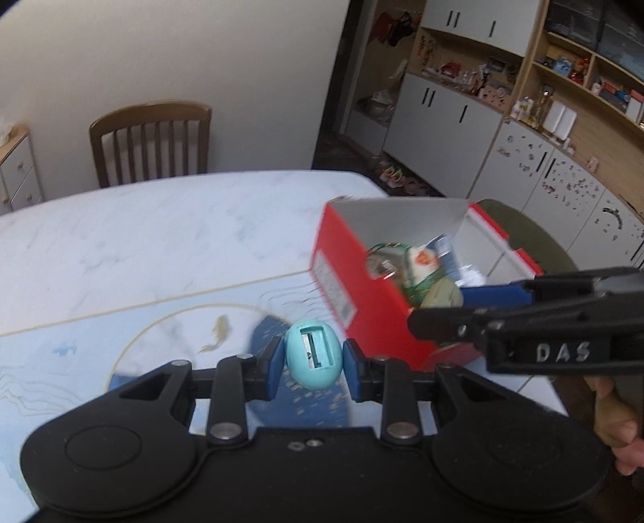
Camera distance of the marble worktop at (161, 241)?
around 38.6 centimetres
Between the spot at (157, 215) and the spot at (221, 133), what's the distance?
around 84.5 centimetres
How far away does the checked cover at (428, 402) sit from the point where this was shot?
I can't tell, because I don't see any checked cover.
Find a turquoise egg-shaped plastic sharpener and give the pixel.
(313, 354)
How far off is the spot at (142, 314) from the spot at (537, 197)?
around 198.4 centimetres
